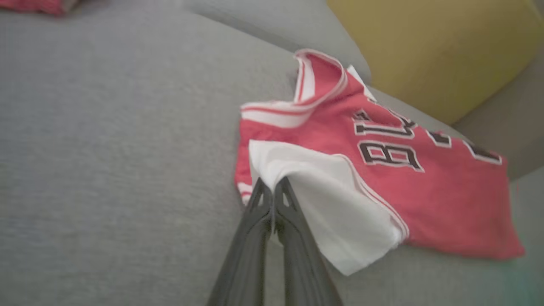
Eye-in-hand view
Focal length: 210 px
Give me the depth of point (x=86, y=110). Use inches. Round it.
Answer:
5 in
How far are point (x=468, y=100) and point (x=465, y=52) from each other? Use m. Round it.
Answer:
0.19 m
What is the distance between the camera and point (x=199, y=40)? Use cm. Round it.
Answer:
24 cm
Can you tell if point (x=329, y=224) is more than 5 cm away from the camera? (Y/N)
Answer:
Y
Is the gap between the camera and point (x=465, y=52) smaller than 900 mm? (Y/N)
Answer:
Y
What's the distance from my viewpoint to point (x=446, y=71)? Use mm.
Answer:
538 mm
